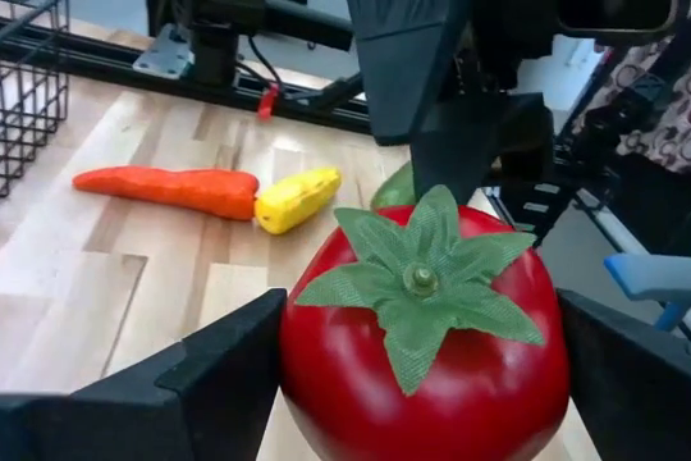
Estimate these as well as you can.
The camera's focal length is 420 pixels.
Tell me if the yellow corn cob at (292,200) would slide into a 0.07 meters opening without touching the sides. Format: JSON
=> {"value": true}
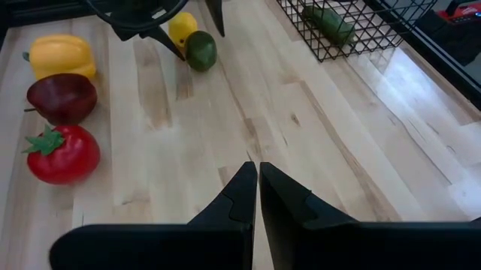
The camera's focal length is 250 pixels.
Tell me if the green fruit at (201,49) would slide into a 0.1 meters opening without touching the sides. Format: JSON
=> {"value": true}
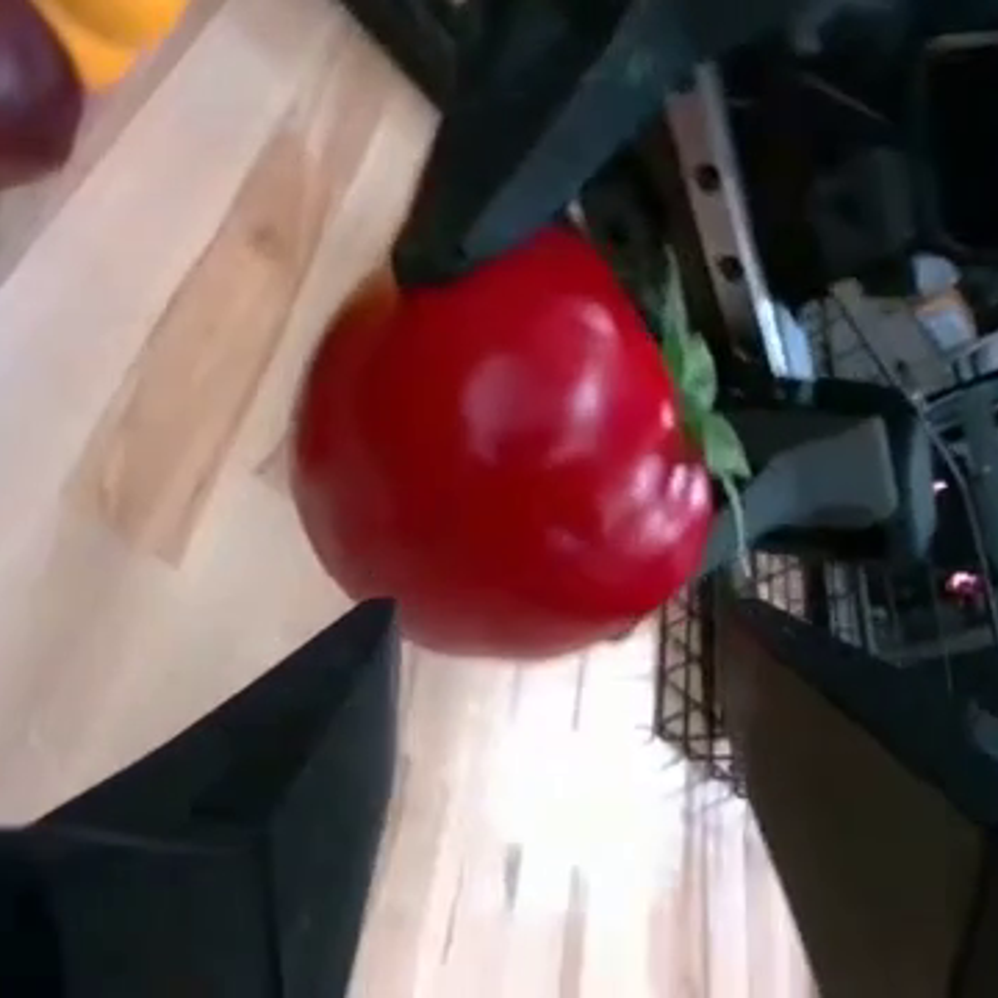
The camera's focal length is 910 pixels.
Tell me if the red tomato at (497,469) would slide into a 0.043 meters opening without touching the sides. Format: JSON
=> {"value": false}
